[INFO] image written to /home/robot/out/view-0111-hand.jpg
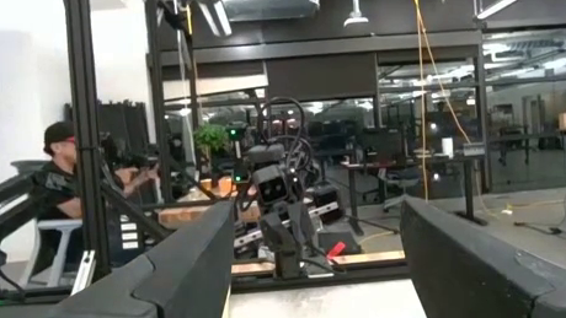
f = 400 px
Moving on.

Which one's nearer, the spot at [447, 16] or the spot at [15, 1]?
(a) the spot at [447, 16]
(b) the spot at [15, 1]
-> (b)
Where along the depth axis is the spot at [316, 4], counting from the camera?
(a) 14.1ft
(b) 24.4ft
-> (a)
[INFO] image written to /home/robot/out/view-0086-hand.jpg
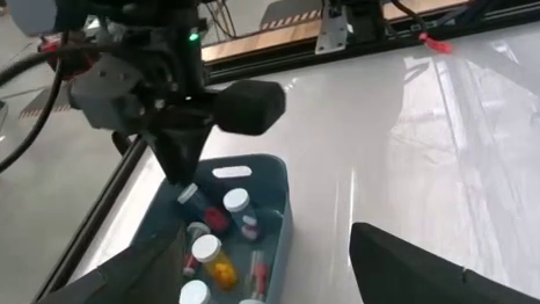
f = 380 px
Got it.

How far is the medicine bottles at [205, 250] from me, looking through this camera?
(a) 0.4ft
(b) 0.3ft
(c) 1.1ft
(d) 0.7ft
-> (c)
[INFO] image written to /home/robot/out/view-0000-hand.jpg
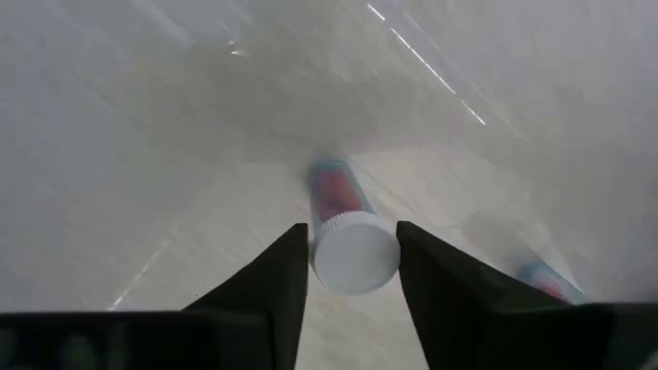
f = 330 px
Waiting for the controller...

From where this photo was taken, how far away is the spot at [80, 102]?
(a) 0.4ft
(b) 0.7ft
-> (a)
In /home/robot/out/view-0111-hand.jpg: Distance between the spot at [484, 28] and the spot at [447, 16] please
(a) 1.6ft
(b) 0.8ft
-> (a)
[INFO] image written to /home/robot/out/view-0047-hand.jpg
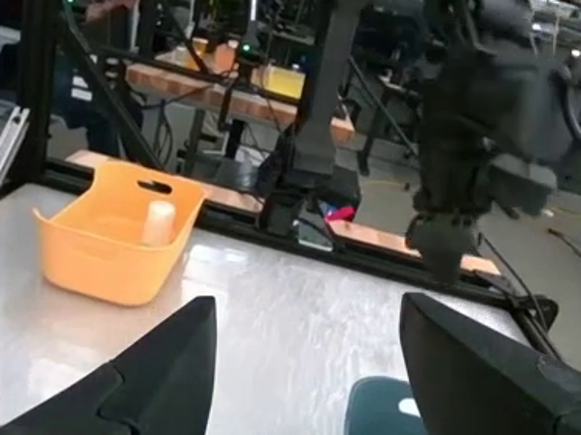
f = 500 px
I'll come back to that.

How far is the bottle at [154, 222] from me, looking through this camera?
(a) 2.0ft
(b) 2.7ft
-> (a)
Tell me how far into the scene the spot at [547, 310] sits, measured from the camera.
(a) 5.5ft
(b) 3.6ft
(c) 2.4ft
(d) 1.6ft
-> (c)
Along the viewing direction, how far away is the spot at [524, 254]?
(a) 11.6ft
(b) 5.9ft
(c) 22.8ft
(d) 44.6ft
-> (a)
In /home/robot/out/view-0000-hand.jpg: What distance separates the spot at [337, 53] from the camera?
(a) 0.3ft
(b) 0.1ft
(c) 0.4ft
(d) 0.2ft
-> (c)
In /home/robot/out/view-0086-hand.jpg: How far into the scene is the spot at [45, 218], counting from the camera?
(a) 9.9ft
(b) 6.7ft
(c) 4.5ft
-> (b)
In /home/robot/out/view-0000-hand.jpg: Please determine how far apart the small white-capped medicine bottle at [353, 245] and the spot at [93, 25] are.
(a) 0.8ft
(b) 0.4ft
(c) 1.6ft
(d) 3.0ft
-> (b)
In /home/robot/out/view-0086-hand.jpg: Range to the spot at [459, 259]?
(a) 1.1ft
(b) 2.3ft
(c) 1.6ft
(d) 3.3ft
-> (a)
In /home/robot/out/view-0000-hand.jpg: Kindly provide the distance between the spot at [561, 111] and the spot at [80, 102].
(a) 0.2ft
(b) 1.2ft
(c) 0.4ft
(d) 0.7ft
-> (d)
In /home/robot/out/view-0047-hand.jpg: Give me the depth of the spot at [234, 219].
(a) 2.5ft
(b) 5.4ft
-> (a)
